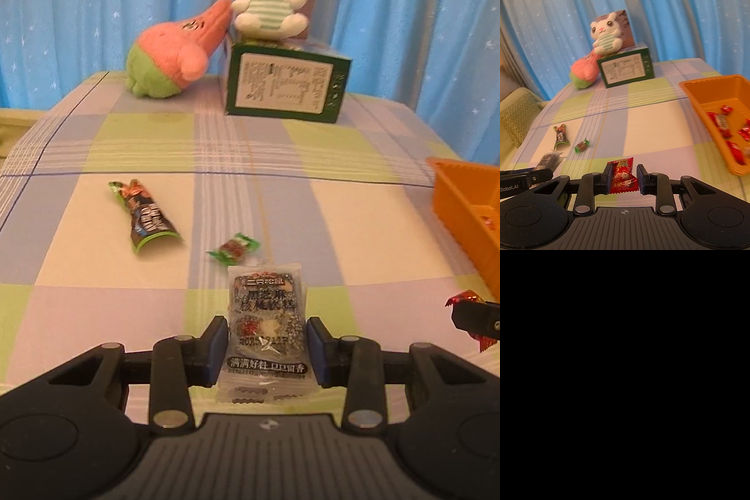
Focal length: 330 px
Seen from the camera, the tabletop at (365, 229) lies at a depth of 37 cm.
The distance separating the spot at (237, 389) and the tabletop at (365, 229) is roughly 29 cm.
The scene depth at the spot at (415, 224) is 39 cm.
The spot at (128, 80) has a depth from the camera of 55 cm.
Taking depth into account, the spot at (378, 406) and the spot at (415, 224) are 38 cm apart.
The scene depth at the spot at (378, 406) is 6 cm.
Measured from the camera, the spot at (460, 50) is 66 cm away.
The spot at (237, 389) has a depth from the camera of 13 cm.
